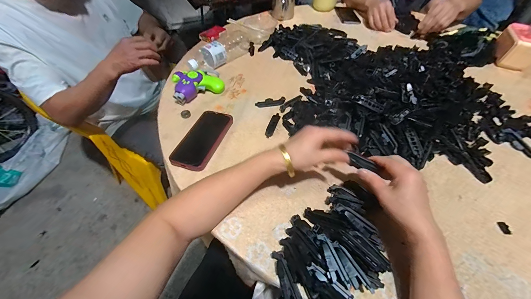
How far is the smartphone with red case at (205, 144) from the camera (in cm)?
48.8
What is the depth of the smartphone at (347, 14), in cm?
92.5
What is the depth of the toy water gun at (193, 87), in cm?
60.0
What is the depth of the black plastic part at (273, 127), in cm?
51.9
